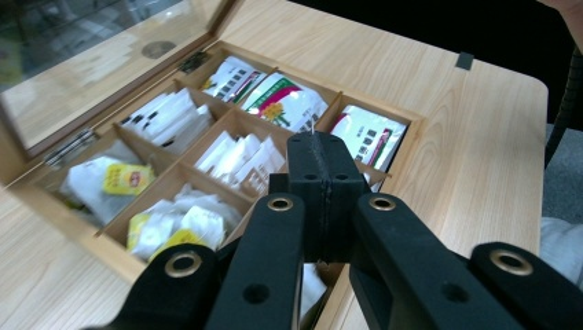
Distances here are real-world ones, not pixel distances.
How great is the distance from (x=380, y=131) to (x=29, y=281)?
309 mm

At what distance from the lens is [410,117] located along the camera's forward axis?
260 mm

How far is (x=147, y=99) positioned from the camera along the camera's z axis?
25.7cm

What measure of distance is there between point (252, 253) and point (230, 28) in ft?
1.623

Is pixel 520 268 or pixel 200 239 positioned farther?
pixel 200 239

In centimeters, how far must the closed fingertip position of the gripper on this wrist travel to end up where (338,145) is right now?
1.5

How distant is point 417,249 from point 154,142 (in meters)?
0.225

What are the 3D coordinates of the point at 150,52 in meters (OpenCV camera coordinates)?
(-0.114, -0.091, 0.241)

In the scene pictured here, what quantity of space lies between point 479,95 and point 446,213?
0.215 metres

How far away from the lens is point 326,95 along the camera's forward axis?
0.286m

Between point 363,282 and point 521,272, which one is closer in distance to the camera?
point 521,272

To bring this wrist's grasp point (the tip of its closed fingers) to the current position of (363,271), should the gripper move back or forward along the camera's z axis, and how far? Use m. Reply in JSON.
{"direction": "back", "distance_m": 0.029}

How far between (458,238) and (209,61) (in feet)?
0.974

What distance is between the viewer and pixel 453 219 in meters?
0.284

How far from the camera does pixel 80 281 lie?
233 mm

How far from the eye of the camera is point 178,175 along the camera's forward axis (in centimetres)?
22.3

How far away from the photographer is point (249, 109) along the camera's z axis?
0.855ft

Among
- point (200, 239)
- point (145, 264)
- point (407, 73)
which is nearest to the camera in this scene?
point (145, 264)

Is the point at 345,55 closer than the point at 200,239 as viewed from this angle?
No

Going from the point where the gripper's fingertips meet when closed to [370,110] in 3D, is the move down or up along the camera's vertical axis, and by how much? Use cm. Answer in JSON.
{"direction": "up", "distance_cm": 5.2}

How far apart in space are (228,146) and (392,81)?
273mm

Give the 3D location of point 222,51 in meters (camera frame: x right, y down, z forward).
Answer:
(-0.074, -0.121, 0.316)

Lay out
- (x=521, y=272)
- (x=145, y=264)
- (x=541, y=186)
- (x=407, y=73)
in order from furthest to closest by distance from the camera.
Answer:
(x=407, y=73) > (x=541, y=186) > (x=145, y=264) > (x=521, y=272)

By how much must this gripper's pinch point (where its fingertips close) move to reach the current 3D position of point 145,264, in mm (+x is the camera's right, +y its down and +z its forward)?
(-94, 55, 60)

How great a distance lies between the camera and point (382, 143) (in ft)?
0.845

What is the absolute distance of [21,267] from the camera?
23.8cm

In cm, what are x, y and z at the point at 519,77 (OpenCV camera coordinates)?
(33.6, -13.0, 43.7)
